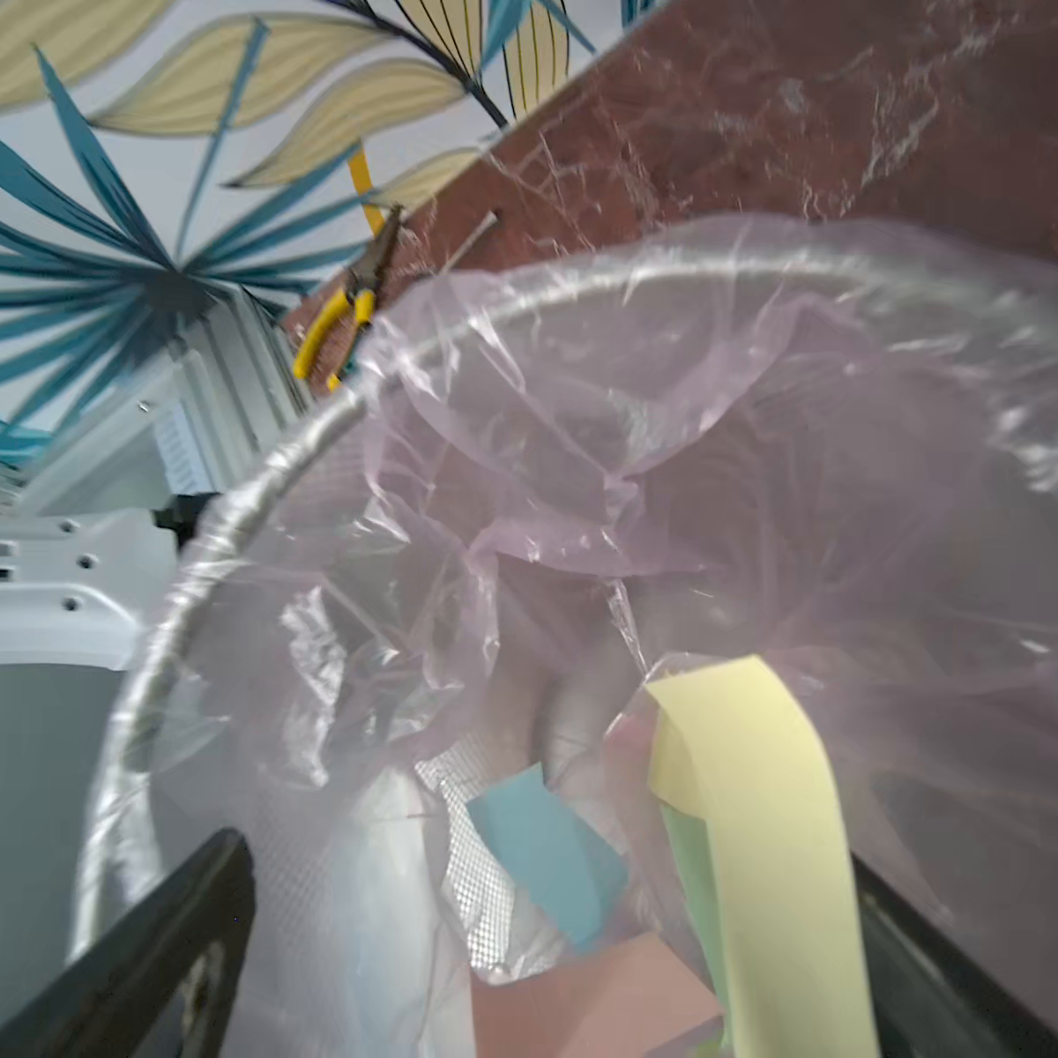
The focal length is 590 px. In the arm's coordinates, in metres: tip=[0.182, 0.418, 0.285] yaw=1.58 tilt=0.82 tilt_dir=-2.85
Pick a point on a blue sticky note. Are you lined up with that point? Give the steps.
Blue sticky note: pixel (550, 850)
Spot straight below the gripper: (650, 765)
Offset right in the picture ≈ -0.037 m
Offset up in the picture ≈ -0.029 m
Picture right, in the arm's axes = (cos(yaw), sin(yaw)) = (cos(1.58), sin(1.58)) = (-0.009, 1.000)
Picture up, in the arm's axes = (-sin(yaw), cos(yaw)) = (-1.000, -0.009)
Move = offset right × picture right + offset up × picture up = -0.037 × (-0.009, 1.000) + (-0.029) × (-1.000, -0.009) = (0.029, -0.037) m
Target = tip + move = (0.182, 0.418) + (0.029, -0.037) = (0.211, 0.381) m
Distance to move = √(0.029² + (-0.037)²) = 0.047 m
Lined up (within 0.02 m)? 0.047 ≥ 0.02, so no
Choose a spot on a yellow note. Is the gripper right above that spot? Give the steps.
Yellow note: pixel (797, 916)
Spot straight below the gripper: (650, 765)
Offset right in the picture ≈ 0.040 m
Offset up in the picture ≈ -0.001 m
Picture right, in the arm's axes = (cos(yaw), sin(yaw)) = (cos(1.58), sin(1.58)) = (-0.009, 1.000)
Picture up, in the arm's axes = (-sin(yaw), cos(yaw)) = (-1.000, -0.009)
Move = offset right × picture right + offset up × picture up = 0.040 × (-0.009, 1.000) + (-0.001) × (-1.000, -0.009) = (0.001, 0.040) m
Target = tip + move = (0.182, 0.418) + (0.001, 0.040) = (0.183, 0.458) m
Distance to move = √(0.001² + 0.040²) = 0.040 m
Lined up (within 0.02 m)? 0.040 ≥ 0.02, so no
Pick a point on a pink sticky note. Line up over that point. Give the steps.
Pink sticky note: pixel (621, 1001)
Spot straight below the gripper: (650, 765)
Offset right in the picture ≈ 0.001 m
Offset up in the picture ≈ -0.054 m
Picture right, in the arm's axes = (cos(yaw), sin(yaw)) = (cos(1.58), sin(1.58)) = (-0.009, 1.000)
Picture up, in the arm's axes = (-sin(yaw), cos(yaw)) = (-1.000, -0.009)
Move = offset right × picture right + offset up × picture up = 0.001 × (-0.009, 1.000) + (-0.054) × (-1.000, -0.009) = (0.054, 0.001) m
Target = tip + move = (0.182, 0.418) + (0.054, 0.001) = (0.236, 0.419) m
Distance to move = √(0.054² + 0.001²) = 0.054 m
Lined up before the move (within 0.02 m)? 0.054 ≥ 0.02, so no
